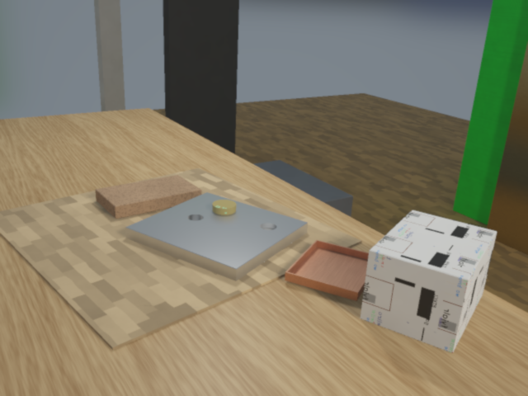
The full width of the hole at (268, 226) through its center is 0.020m.
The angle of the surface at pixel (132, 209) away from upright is 0°.
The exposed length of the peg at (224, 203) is 0.009m.
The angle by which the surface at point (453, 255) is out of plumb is 90°.
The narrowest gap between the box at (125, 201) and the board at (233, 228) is 0.006m.
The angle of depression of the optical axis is 21°.
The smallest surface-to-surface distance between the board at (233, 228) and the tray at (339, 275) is 0.028m.
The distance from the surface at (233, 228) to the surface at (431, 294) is 0.256m.
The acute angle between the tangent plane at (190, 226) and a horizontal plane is 0°.
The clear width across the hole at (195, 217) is 0.020m.
